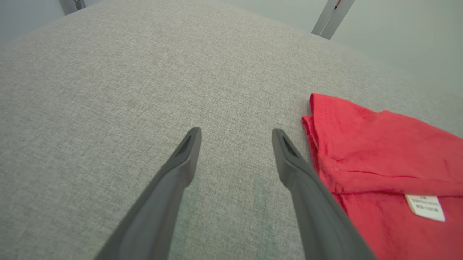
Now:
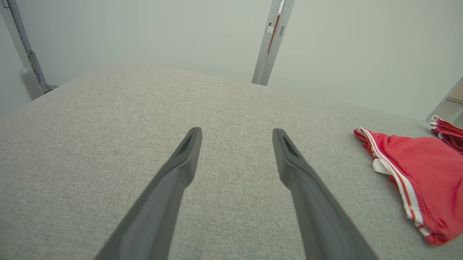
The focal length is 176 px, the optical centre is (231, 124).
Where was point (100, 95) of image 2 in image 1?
[126, 22]
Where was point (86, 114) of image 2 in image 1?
[104, 44]
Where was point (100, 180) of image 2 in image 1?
[106, 140]
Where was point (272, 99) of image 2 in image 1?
[351, 61]
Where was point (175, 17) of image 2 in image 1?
out of view
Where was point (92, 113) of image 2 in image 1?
[111, 43]
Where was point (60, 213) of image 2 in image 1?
[48, 180]
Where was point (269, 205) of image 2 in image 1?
hidden
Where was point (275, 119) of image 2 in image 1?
[356, 93]
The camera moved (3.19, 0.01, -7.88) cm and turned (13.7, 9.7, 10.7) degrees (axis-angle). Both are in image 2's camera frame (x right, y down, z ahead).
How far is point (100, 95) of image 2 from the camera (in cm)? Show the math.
Match in image 1: (126, 22)
Lens distortion: small
Corrected for the turn = (126, 22) rotated by (-13.7, -9.7, -10.7) degrees = (79, 87)
Parallax in x = 79 - 100 = -21 px
Pixels from centre = 79 - 231 = -152 px
Depth = (focal length × move right - pixels from centre × move ahead) / parallax = (176 × 3.19 - (-152) × (-7.88)) / (-21) = (561.44 - 1197.76) / (-21) = -636.32 / (-21) = 30.3 cm
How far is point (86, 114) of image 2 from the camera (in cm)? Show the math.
Match in image 1: (104, 44)
Lens distortion: small
Corrected for the turn = (104, 44) rotated by (-13.7, -9.7, -10.7) degrees = (52, 111)
Parallax in x = 52 - 86 = -34 px
Pixels from centre = 52 - 231 = -179 px
Depth = (focal length × move right - pixels from centre × move ahead) / parallax = (176 × 3.19 - (-179) × (-7.88)) / (-34) = (561.44 - 1410.52) / (-34) = -849.08 / (-34) = 25.0 cm
